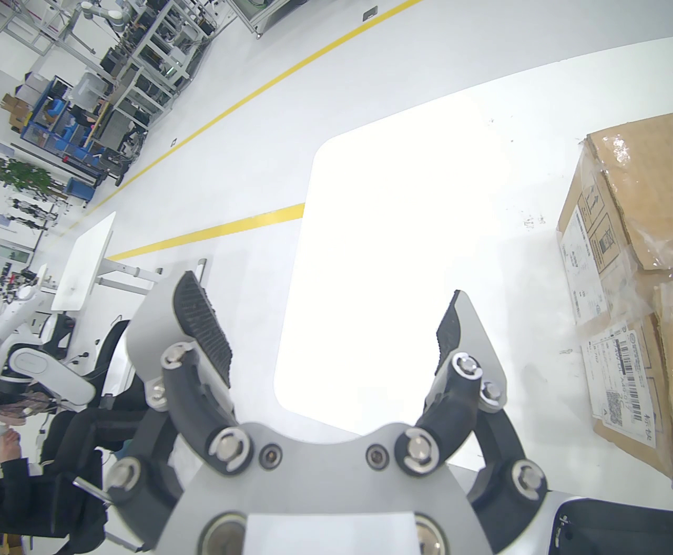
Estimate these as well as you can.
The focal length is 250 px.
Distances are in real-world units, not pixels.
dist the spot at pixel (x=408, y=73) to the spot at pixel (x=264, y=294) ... 4.7 ft
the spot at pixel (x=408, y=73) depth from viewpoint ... 4.3 ft
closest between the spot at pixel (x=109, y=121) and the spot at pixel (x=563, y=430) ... the spot at pixel (x=563, y=430)
